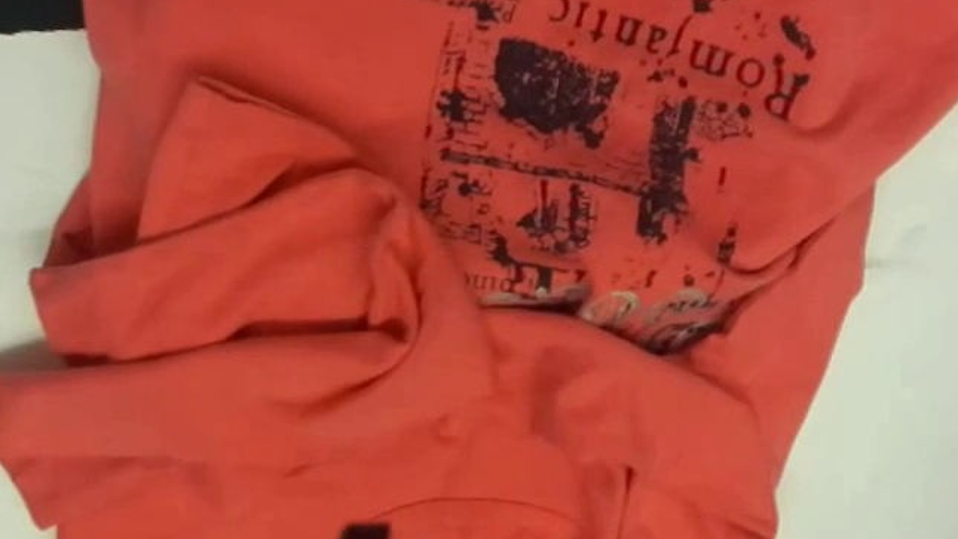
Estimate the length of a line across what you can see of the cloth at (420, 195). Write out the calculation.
True span ~ 31.4 cm
Opposite edges: (102, 78), (832, 347)
Span in pixels = sqrt((832 - 102)**2 + (347 - 78)**2) = 778 px
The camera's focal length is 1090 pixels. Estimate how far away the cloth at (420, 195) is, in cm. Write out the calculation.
Distance from the camera = focal length * true span / span in pixels = 1090 * 31.4 / 778 = 44.0 cm
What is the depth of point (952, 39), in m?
0.42
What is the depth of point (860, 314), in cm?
49.0
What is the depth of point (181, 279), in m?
0.41
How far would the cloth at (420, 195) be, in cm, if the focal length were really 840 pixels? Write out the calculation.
Distance from the camera = focal length * true span / span in pixels = 840 * 31.4 / 778 = 33.9 cm
